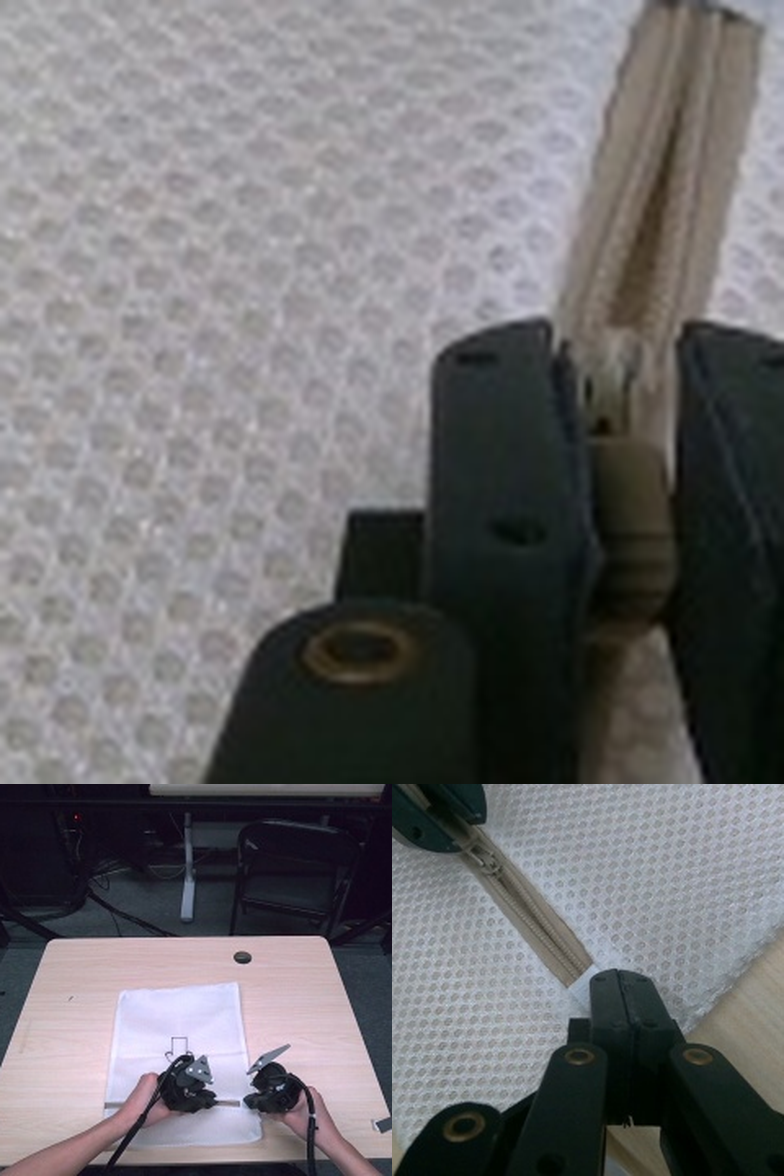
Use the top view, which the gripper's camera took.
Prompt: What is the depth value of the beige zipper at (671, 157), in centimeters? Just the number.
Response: 13.6

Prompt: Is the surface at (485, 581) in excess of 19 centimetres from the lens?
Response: no

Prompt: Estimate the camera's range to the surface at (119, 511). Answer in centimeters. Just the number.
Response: 12.4

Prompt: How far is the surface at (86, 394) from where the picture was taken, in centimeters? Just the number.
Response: 12.8

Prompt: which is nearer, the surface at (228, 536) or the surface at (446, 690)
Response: surface at (446, 690)

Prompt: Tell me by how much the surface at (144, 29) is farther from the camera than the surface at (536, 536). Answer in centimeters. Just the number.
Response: 5.9

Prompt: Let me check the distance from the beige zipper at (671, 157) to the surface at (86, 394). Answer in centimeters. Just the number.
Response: 6.0

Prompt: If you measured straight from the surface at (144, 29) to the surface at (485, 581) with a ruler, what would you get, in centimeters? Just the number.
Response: 8.2

